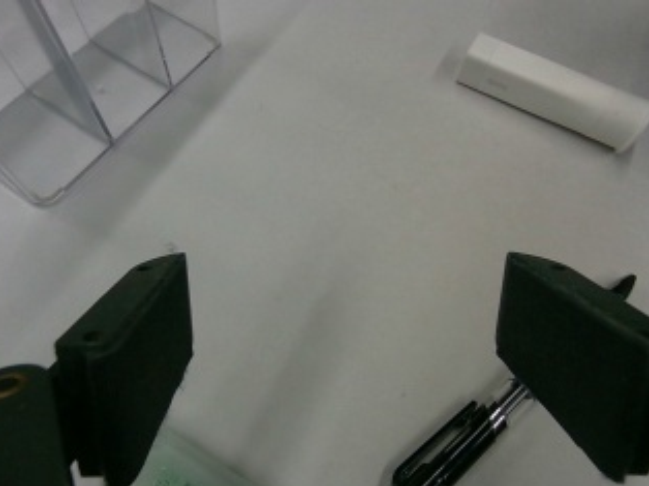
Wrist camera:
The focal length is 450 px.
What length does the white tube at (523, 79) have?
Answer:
Looks like 87 mm.
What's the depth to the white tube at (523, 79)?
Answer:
About 217 mm from the camera.
